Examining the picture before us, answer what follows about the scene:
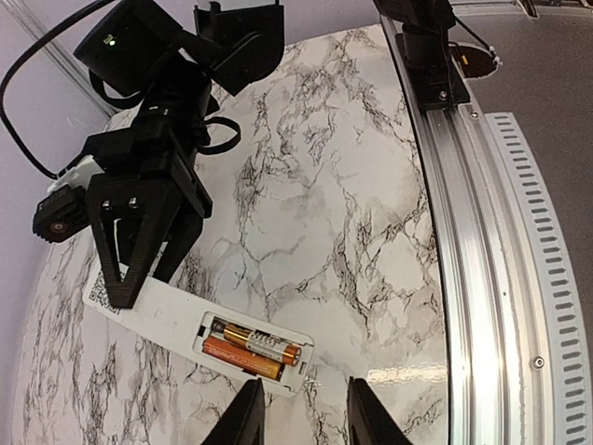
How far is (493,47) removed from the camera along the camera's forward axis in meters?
0.368

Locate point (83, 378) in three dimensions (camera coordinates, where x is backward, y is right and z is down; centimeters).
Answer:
(-33.4, -30.0, 21.5)

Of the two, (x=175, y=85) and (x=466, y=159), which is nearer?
(x=175, y=85)

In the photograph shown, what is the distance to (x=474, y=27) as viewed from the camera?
406 millimetres

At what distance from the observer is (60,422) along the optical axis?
0.311 m

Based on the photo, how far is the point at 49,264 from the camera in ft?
1.644

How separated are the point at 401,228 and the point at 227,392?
0.755 ft

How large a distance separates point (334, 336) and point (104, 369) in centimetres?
30.6

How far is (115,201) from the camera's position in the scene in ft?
0.566

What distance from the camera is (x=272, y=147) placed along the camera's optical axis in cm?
40.8

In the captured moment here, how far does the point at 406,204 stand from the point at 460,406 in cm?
19.3

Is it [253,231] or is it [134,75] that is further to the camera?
[253,231]

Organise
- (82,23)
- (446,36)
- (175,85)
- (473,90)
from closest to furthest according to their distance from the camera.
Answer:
(175,85), (446,36), (473,90), (82,23)

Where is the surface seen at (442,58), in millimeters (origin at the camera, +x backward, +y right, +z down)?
(-342, 188, -215)

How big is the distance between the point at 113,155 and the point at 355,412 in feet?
0.589

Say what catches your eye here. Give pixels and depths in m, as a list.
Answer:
- white remote control (161, 307): 0.163 m
- aluminium rail (464, 232): 0.263 m

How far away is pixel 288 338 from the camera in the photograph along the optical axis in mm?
153

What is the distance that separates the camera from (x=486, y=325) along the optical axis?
0.713 feet
